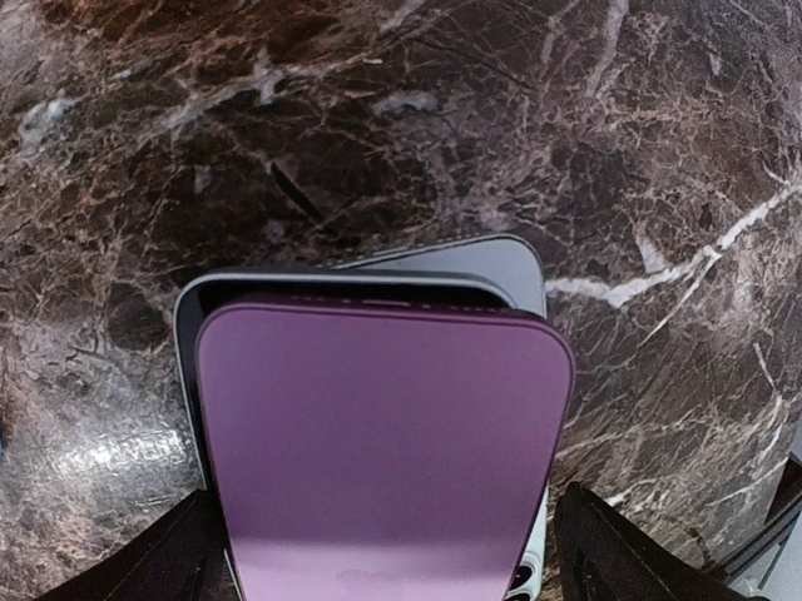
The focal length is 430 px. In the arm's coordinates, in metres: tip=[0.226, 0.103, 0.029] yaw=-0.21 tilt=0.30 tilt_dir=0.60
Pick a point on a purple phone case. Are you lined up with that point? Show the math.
Purple phone case: pixel (382, 437)
Where the gripper would land: (390, 519)
Gap right in the picture ≈ -0.003 m
Gap up in the picture ≈ 0.029 m
Picture right, in the arm's axes = (cos(yaw), sin(yaw)) = (cos(-0.21), sin(-0.21)) = (0.978, -0.208)
Picture up, in the arm's axes = (-sin(yaw), cos(yaw)) = (0.208, 0.978)
Move = gap right × picture right + gap up × picture up = -0.003 × (0.978, -0.208) + 0.029 × (0.208, 0.978) = (0.003, 0.029) m
Goal = tip + move = (0.226, 0.103) + (0.003, 0.029) = (0.229, 0.132) m
Distance to move = √(0.003² + 0.029²) = 0.029 m
Lined up (within 0.02 m)? 0.029 ≥ 0.02, so no
